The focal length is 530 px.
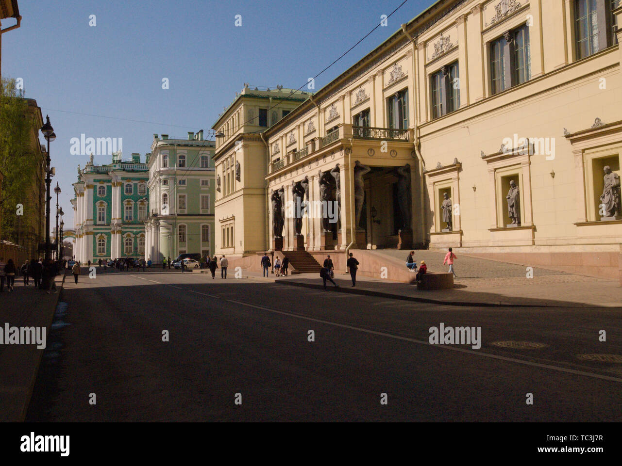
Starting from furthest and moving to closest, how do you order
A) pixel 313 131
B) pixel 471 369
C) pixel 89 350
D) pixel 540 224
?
pixel 313 131
pixel 540 224
pixel 89 350
pixel 471 369

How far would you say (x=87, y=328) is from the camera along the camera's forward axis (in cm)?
1227

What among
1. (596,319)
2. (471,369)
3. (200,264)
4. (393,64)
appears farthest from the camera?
(200,264)

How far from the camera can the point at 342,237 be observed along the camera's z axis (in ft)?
106

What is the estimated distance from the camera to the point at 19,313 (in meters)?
14.5

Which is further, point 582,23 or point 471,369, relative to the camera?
point 582,23

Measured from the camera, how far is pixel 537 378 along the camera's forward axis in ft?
20.7

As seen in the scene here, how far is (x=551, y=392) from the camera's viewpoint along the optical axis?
5.68m

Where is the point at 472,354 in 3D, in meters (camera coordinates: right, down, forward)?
(2.43, 1.84, 8.03)

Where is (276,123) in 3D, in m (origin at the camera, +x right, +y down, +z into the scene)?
(-3.71, -11.65, 56.57)

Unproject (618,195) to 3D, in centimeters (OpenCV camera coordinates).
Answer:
(1179, -145, 2044)

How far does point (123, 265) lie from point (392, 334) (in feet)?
201

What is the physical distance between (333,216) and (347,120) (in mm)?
9991

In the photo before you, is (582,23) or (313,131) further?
(313,131)

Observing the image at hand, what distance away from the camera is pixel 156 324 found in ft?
40.7

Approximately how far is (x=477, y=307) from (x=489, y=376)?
906 centimetres

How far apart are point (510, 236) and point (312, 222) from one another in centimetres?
1475

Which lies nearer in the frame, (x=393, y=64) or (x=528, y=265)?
(x=528, y=265)

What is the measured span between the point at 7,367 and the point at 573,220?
70.6 feet

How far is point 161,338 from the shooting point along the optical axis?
1022cm

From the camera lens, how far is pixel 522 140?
25158 millimetres

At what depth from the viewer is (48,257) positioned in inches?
1091

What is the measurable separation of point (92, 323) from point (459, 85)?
23.8m
